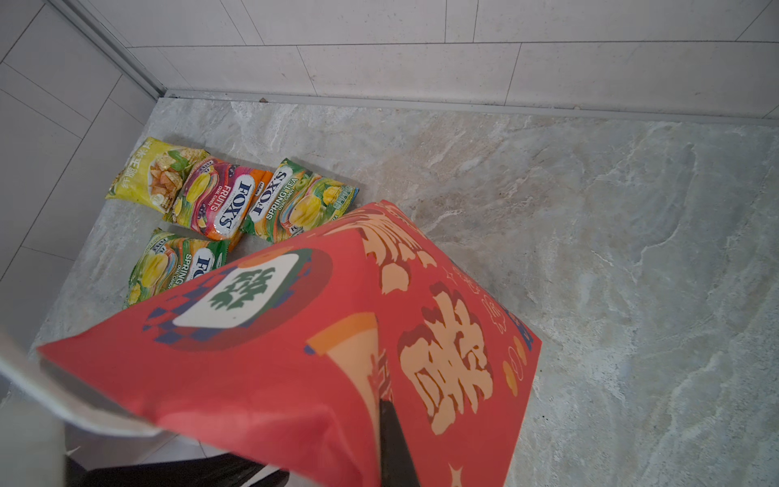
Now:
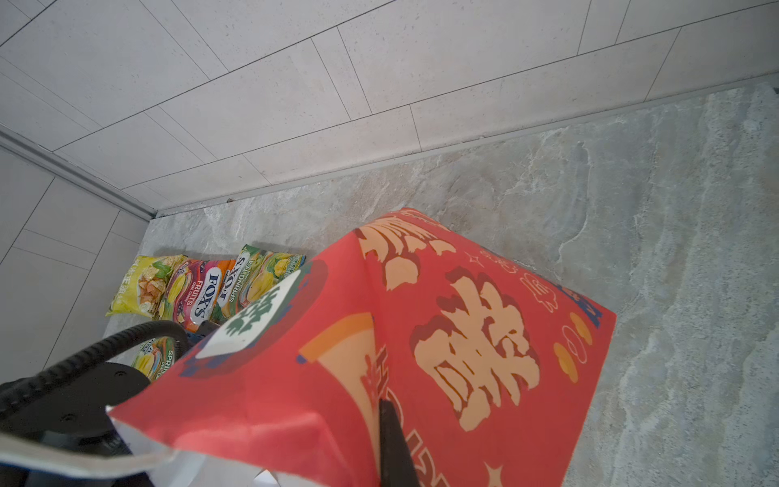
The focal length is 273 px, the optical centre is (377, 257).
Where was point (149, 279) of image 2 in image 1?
[163, 168]
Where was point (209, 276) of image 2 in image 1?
[240, 184]
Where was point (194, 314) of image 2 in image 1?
[218, 222]
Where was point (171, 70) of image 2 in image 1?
out of view
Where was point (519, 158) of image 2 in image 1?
[618, 143]
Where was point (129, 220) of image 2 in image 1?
[132, 90]
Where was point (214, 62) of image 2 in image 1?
out of view
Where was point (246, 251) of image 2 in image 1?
[287, 165]
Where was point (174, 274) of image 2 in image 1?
[195, 170]
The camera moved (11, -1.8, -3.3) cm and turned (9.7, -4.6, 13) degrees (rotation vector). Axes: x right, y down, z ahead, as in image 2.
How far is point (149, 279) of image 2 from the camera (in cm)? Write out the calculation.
Match in image 1: (163, 168)
Lens distortion: small
With the camera's turn undone = (163, 168) rotated by (-9.7, 4.6, -13) degrees = (193, 263)
Parallax in x = 193 − 149 = 44 px
Pixels from centre = 193 − 377 = -184 px
Depth = (focal length × move right − pixels from centre × move ahead) / parallax = (273 × 11 − (-184) × (-3.3)) / 44 = (3003 − 607.2) / 44 = 2395.8 / 44 = 54.5 cm
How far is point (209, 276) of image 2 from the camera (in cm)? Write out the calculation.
Match in image 1: (240, 184)
Lens distortion: small
With the camera's turn undone = (240, 184) rotated by (-9.7, 4.6, -13) degrees = (262, 261)
Parallax in x = 262 − 209 = 53 px
Pixels from centre = 262 − 377 = -115 px
Depth = (focal length × move right − pixels from centre × move ahead) / parallax = (273 × 11 − (-115) × (-3.3)) / 53 = (3003 − 379.5) / 53 = 2623.5 / 53 = 49.5 cm
